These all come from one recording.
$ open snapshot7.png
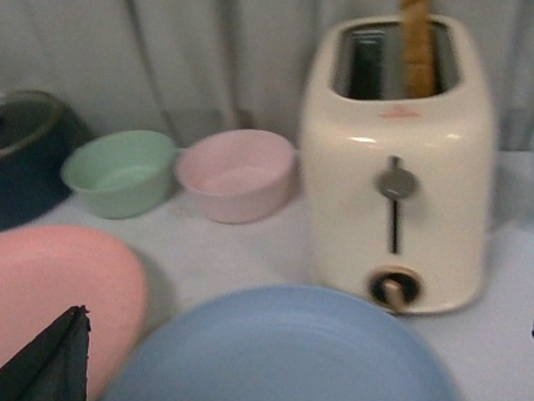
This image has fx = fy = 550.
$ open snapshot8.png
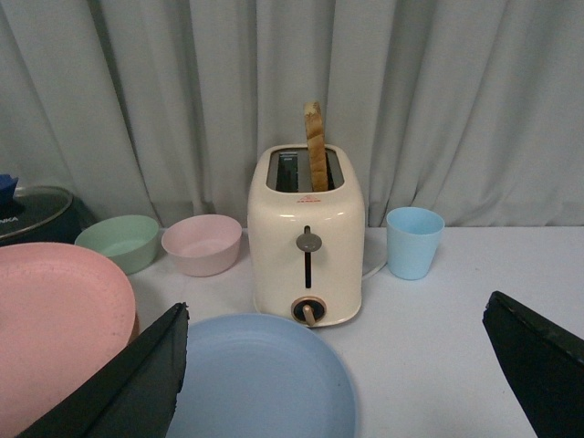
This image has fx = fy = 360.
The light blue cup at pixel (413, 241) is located 39.7 cm from the end effector's fingertips.
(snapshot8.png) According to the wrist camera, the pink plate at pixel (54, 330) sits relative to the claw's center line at 22.7 cm down.
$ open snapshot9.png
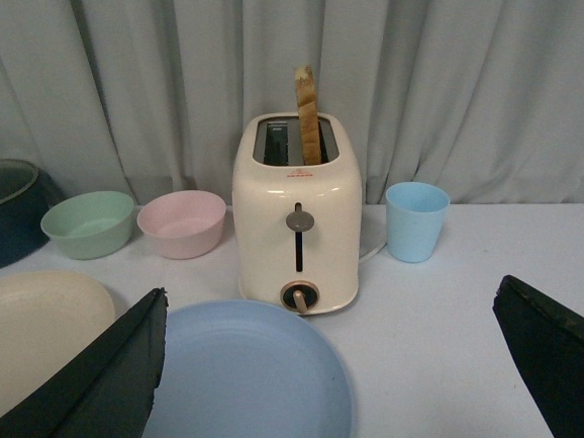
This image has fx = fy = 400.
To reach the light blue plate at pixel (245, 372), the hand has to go left.
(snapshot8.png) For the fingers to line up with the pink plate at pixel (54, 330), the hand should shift 26.8 cm left.
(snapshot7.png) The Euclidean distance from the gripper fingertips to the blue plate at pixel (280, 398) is 29.3 cm.
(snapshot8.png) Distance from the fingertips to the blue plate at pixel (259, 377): 30.7 cm.
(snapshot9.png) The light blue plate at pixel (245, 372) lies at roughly 37.3 cm from the camera.
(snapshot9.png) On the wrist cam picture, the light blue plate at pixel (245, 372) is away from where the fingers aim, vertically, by 25.5 cm down.
